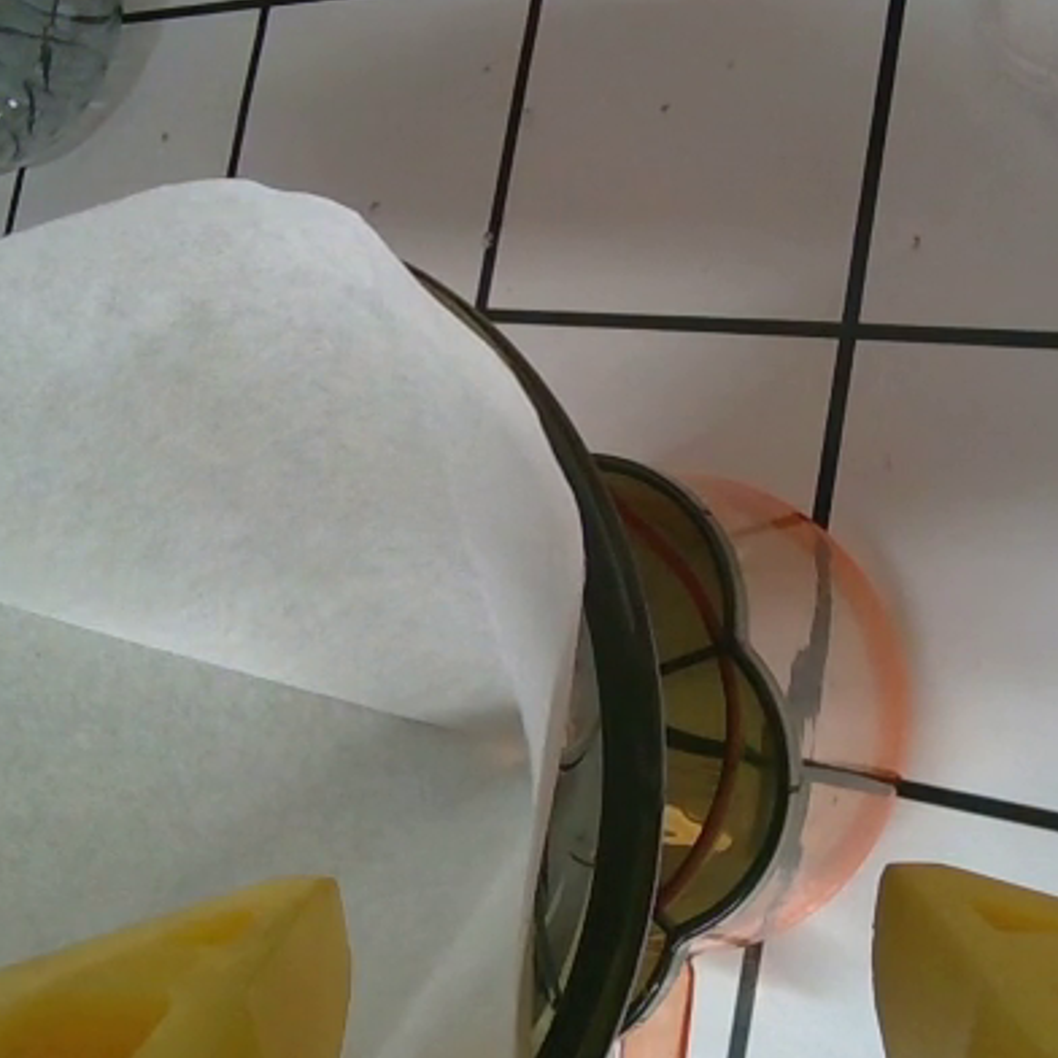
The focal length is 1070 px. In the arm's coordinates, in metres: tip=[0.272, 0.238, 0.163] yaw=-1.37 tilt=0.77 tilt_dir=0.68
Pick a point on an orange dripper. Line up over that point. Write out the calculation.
Orange dripper: at (827, 689)
Going straight down, the gripper lands at: (635, 917)
Offset right in the image: about -0.012 m (measured in the arm's xy plane; from this camera angle, the point appears right of the landing spot)
Offset up in the image: about 0.028 m
Image right, in the arm's axes = (cos(yaw), sin(yaw)) = (cos(-1.37), sin(-1.37)) = (0.199, -0.980)
Image up, in the arm's axes = (-sin(yaw), cos(yaw)) = (0.980, 0.199)
Move = offset right * image right + offset up * image up = -0.012 * (0.199, -0.980) + 0.028 * (0.980, 0.199) = (0.025, 0.017) m
Goal = tip + move = (0.272, 0.238) + (0.025, 0.017) = (0.297, 0.255) m
Length of the move = sqrt(0.025^2 + 0.017^2) = 0.030 m
Lined up to begin with (within 0.02 m)? 0.030 >= 0.02, so no
